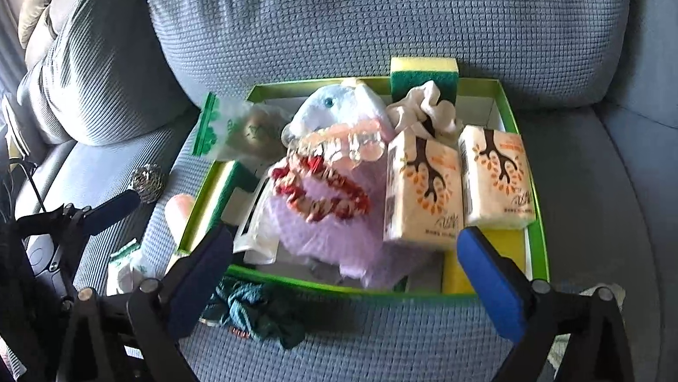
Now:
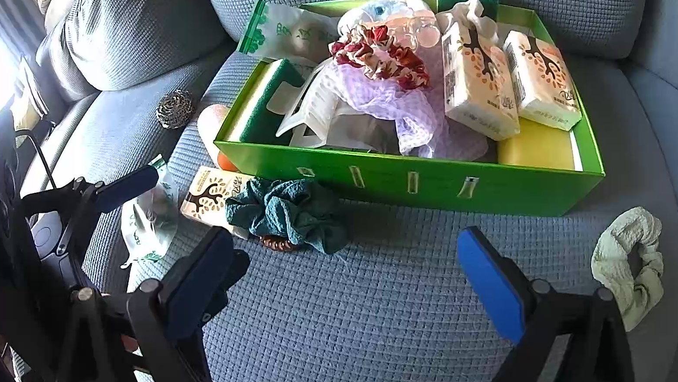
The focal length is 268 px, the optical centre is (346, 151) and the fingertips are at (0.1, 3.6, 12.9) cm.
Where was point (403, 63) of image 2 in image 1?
[342, 190]
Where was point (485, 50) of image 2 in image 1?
[432, 161]
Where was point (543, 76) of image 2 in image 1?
[496, 183]
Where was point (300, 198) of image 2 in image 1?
[258, 303]
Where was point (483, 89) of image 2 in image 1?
[423, 217]
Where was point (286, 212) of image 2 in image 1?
[246, 318]
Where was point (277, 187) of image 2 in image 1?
[238, 291]
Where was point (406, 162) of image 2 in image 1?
[343, 292]
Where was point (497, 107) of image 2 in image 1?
[437, 233]
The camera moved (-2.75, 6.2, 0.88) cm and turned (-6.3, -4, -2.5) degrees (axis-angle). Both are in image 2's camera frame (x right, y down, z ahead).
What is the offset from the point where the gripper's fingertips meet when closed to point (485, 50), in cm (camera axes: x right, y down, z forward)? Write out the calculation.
In image 1: (432, 161)
Lens distortion: too large to triangulate
Estimated depth: about 16.0 cm
Right of the camera: about 9.7 cm
Down from the camera: about -7.1 cm
From the fingertips = (right, down, depth) - fingertips = (9.7, -7.1, 16.0) - (0.1, 3.6, 12.9) = (9.6, -10.7, 3.1) cm
Between the fingers? no
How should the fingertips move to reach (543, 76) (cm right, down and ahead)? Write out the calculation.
In image 1: (496, 183)
Lens distortion: too large to triangulate
Estimated depth: about 14.6 cm
Right of the camera: about 13.9 cm
Down from the camera: about -5.3 cm
From the fingertips = (right, down, depth) - fingertips = (13.9, -5.3, 14.6) - (0.1, 3.6, 12.9) = (13.8, -8.9, 1.7) cm
Between the fingers? no
